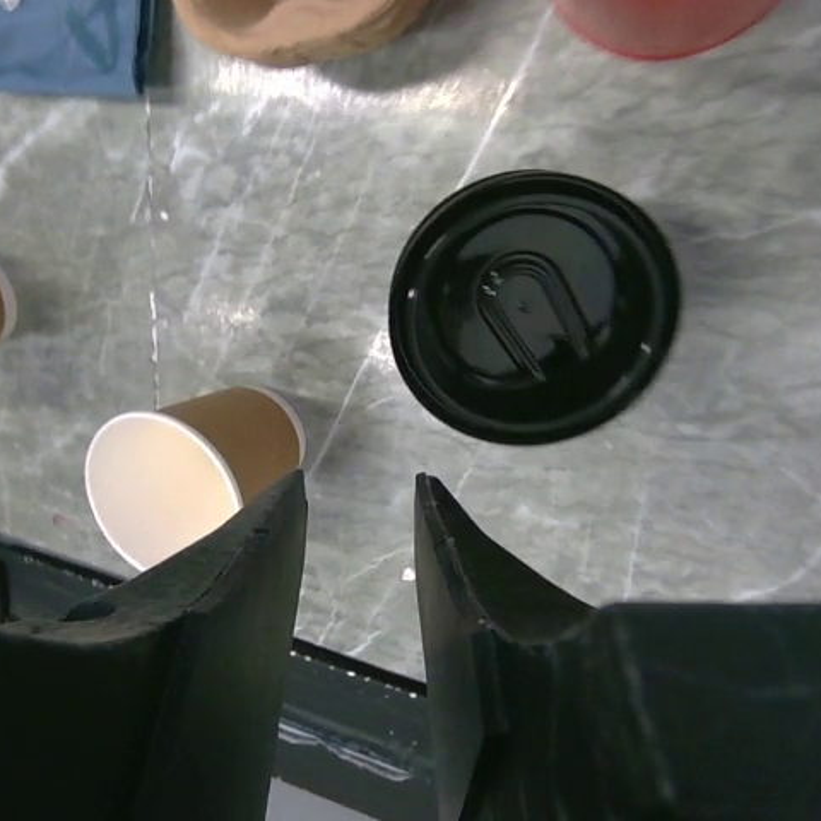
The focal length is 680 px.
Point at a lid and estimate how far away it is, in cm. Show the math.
Position in the image: (536, 286)
Endpoints: (390, 307), (678, 307)
Apparent size = 678 − 390 = 288 px
Actual size ≈ 9.0 cm
Distance = focal length × actual size / apparent size = 680 × 9.0 / 288 = 21.2 cm
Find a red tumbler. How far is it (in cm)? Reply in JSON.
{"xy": [643, 29], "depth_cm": 25.9}
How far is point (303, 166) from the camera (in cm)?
33.4
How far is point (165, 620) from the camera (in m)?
0.07
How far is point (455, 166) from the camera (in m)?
0.31
